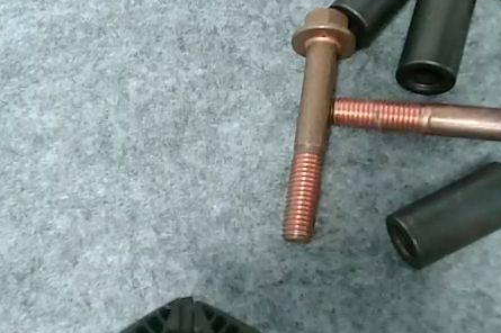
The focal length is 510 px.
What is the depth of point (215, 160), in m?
0.172
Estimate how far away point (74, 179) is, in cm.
17.9
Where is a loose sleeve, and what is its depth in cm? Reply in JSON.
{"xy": [457, 214], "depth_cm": 13.8}
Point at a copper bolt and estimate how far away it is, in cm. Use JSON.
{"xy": [314, 126], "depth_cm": 15.9}
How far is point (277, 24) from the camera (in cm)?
18.3
